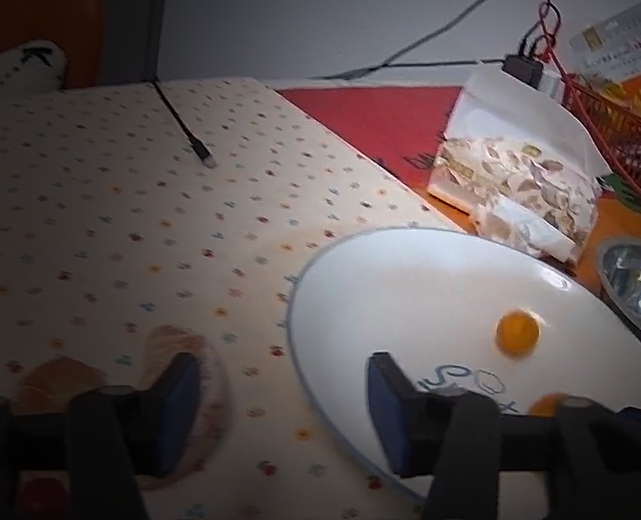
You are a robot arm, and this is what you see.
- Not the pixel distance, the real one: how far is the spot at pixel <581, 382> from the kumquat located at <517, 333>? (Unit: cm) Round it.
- 5 cm
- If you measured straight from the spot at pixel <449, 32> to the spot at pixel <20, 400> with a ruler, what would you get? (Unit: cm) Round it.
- 96 cm
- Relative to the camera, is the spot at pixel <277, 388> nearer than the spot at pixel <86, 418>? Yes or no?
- no
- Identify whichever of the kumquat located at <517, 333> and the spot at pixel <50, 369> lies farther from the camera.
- the kumquat located at <517, 333>
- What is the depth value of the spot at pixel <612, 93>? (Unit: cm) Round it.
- 70 cm
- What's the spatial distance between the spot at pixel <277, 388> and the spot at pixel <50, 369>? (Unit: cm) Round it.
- 11 cm
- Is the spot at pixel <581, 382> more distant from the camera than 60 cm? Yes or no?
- no
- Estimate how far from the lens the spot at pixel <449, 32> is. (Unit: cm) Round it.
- 96 cm
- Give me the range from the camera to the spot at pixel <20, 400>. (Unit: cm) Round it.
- 20 cm
